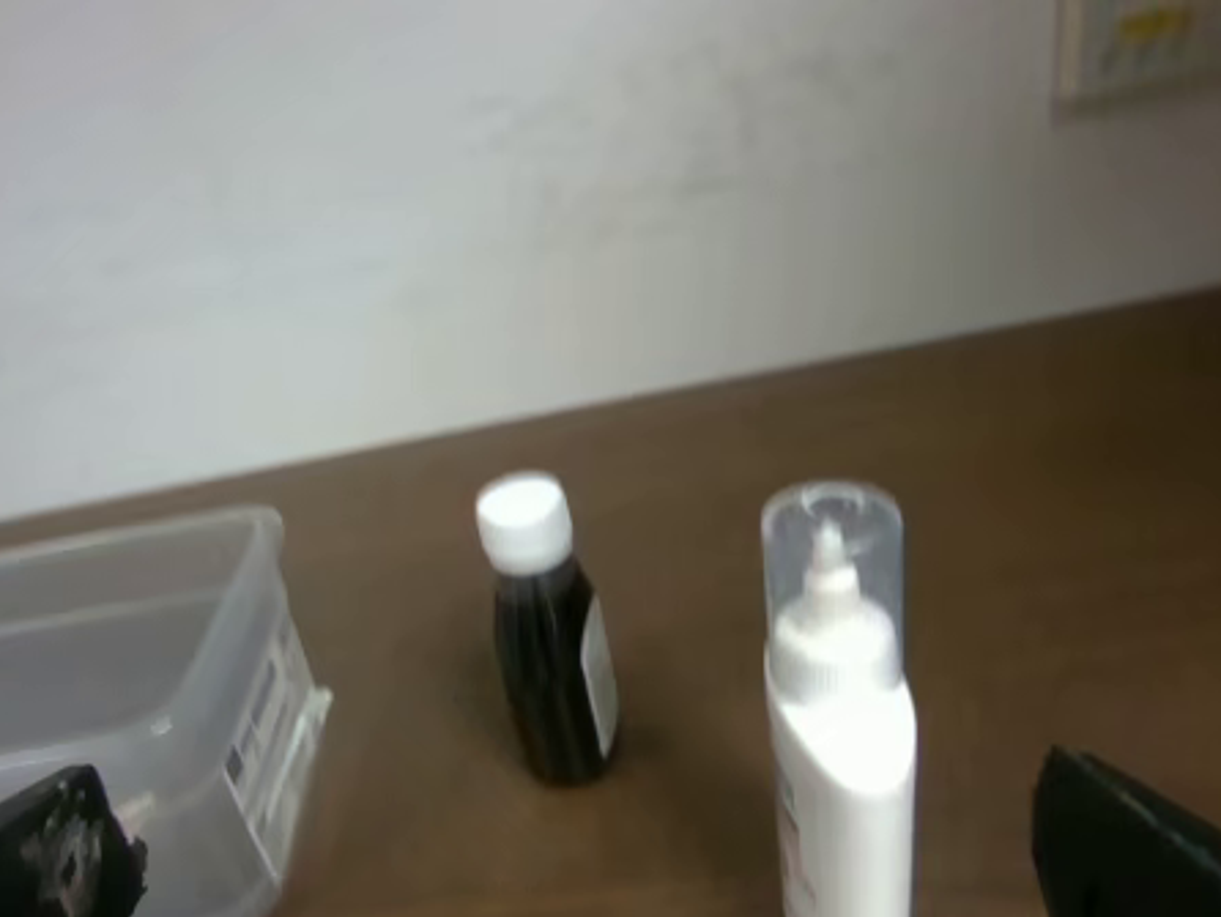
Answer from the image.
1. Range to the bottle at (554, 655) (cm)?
30.0 cm
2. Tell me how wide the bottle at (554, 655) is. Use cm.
3.9 cm
